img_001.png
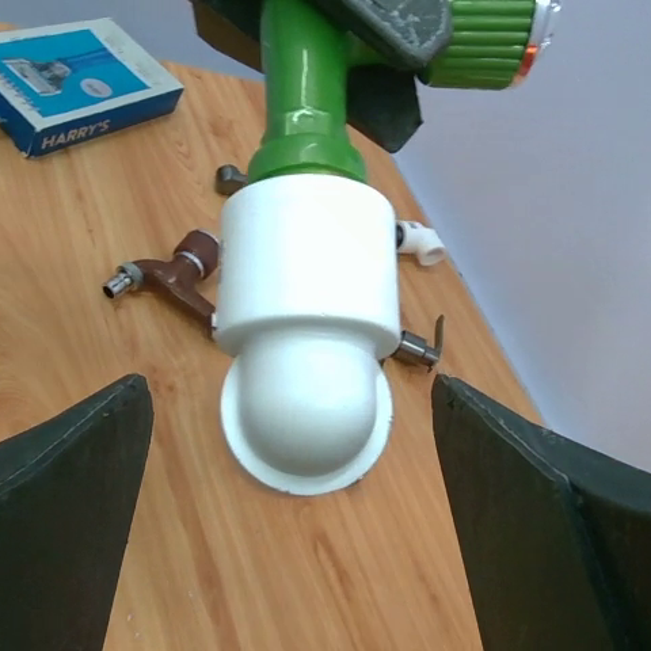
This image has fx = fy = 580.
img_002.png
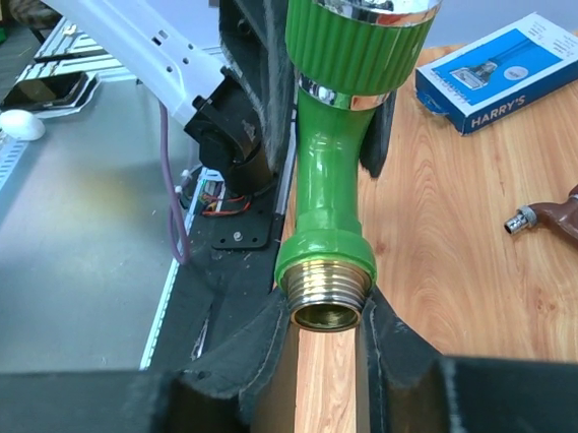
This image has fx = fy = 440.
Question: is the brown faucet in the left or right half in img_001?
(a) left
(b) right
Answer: a

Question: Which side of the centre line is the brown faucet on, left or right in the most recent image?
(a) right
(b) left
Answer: a

